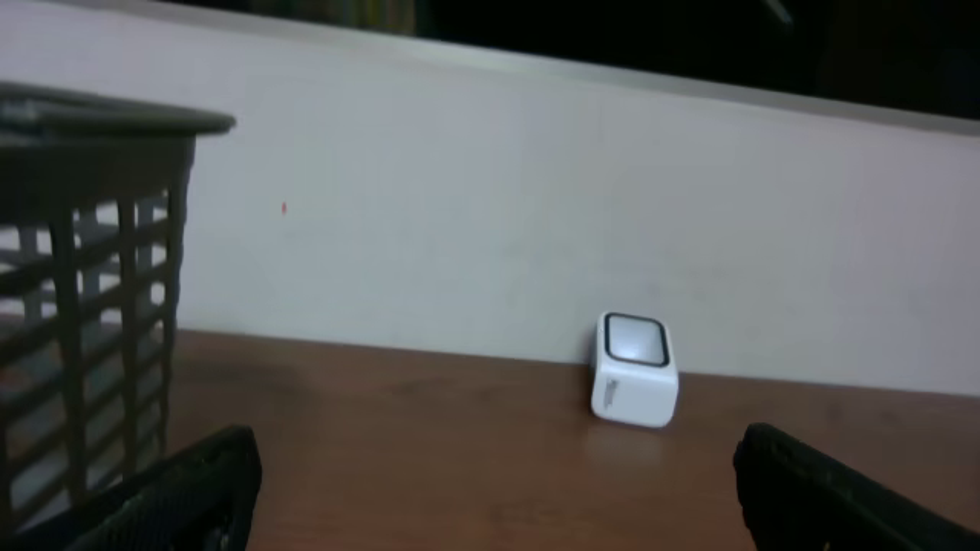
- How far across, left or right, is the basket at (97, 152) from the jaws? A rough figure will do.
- 15 centimetres left.
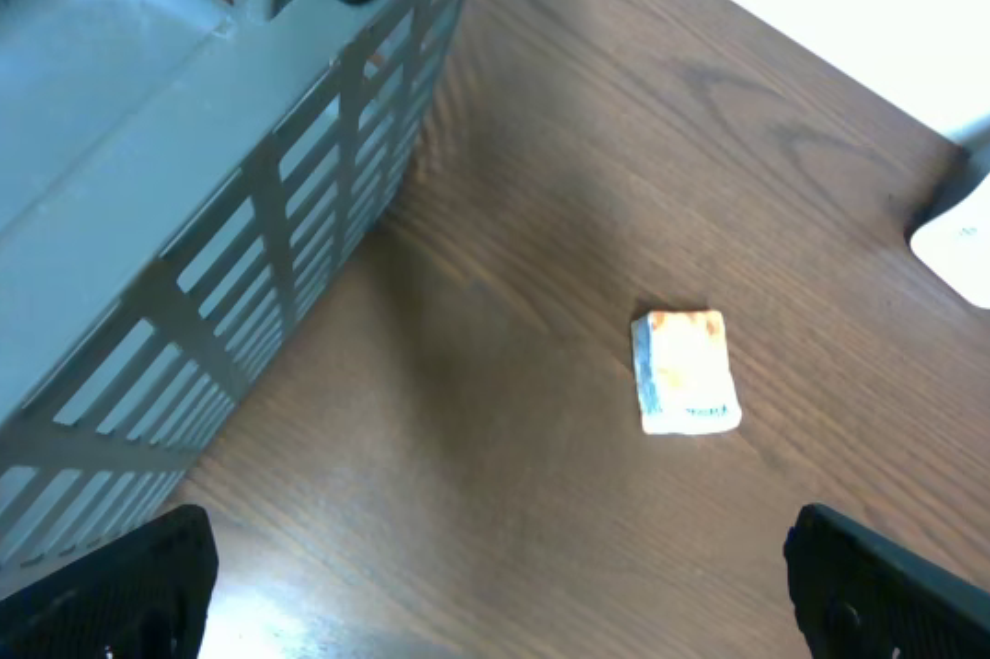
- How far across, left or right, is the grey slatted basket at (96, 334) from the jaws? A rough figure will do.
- 8 centimetres left.
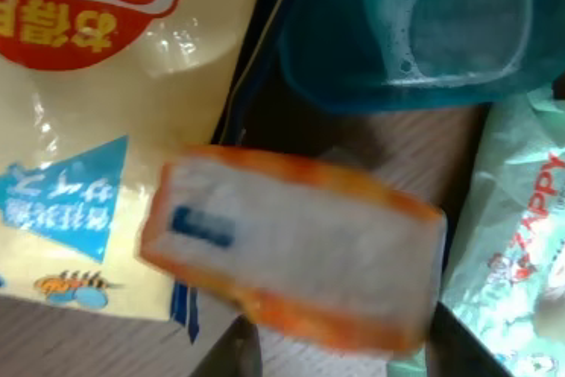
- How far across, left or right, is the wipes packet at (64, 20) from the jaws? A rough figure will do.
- 4 centimetres left.
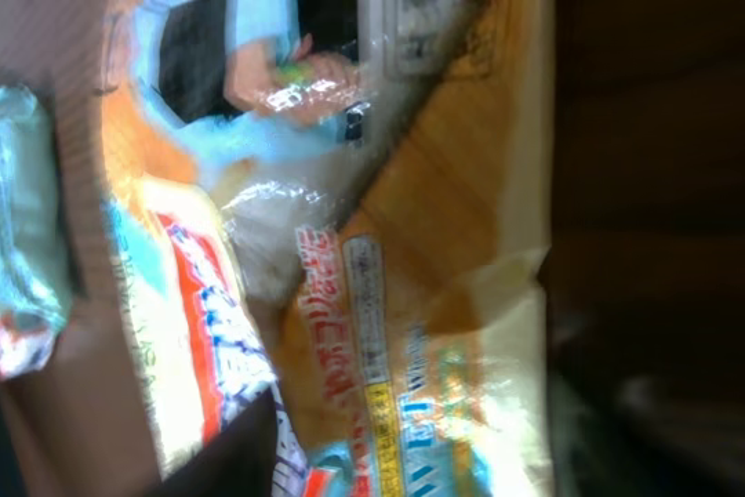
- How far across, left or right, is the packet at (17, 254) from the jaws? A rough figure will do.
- 20 centimetres left.
